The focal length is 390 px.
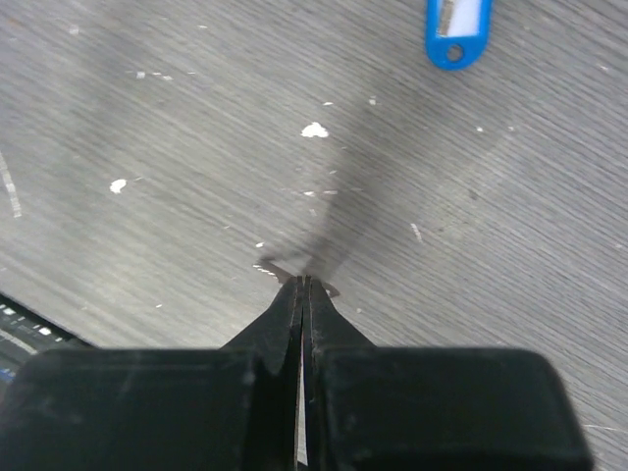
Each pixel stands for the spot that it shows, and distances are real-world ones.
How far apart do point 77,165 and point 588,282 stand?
252 mm

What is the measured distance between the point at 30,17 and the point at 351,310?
0.202 m

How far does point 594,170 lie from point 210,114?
6.39 inches

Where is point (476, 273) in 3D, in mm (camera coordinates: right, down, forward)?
(78, 16, 179)

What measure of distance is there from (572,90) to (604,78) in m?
0.011

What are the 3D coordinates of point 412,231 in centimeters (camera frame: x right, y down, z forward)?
(4.8, -0.4, 17.7)

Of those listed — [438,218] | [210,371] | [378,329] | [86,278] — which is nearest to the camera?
[210,371]

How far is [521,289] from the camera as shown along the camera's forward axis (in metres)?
0.178

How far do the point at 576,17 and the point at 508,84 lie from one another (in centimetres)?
2.9

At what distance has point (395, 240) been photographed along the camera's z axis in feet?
0.591

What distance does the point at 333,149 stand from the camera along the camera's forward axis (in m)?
0.169

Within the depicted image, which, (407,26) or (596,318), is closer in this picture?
(407,26)

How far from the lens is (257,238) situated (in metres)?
0.194

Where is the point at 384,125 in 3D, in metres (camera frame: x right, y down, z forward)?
(0.032, -0.048, 0.161)

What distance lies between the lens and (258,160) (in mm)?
177

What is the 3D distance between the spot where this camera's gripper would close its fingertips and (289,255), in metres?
0.046

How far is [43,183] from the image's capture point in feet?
0.672

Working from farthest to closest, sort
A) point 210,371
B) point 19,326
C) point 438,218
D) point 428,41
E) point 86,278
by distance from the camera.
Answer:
point 19,326, point 86,278, point 438,218, point 428,41, point 210,371

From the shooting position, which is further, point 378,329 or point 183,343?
point 183,343

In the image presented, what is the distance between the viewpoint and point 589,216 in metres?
0.160

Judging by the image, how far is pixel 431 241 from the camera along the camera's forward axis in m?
0.177

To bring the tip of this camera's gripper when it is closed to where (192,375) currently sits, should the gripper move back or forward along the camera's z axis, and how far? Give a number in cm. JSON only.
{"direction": "back", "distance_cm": 11.6}

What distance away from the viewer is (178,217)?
0.647 ft

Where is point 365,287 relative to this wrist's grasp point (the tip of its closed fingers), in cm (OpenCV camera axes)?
(3.1, 0.6, 4.4)

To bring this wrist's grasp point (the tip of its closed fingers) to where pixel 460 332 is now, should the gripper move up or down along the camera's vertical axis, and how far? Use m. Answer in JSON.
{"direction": "down", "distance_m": 0.029}

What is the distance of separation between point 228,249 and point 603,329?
0.184 metres

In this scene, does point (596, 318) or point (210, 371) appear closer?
point (210, 371)
